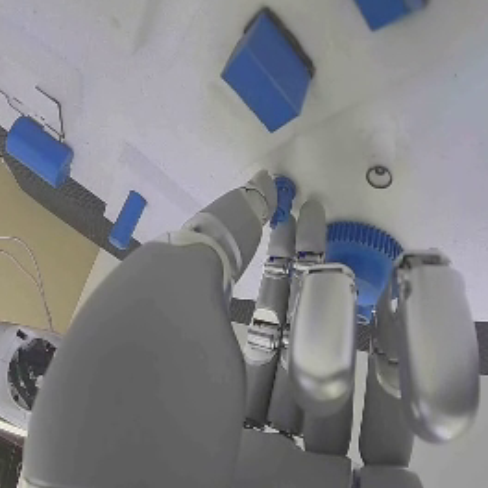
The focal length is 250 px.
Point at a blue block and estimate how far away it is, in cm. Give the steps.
Location: (268, 73)
Edge pixels: (241, 39), (300, 106)
Size in pixels = sqrt((300 - 241)^2 + (106 - 39)^2) = 89 px
Physical size: about 2.1 cm
Depth = focal length * physical size / size in pixels = 250 * 2.1 / 89 = 5.9 cm
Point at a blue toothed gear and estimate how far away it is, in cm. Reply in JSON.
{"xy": [370, 252], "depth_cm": 11.3}
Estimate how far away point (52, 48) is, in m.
0.099
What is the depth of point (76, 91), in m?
0.119
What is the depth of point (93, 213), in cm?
38.2
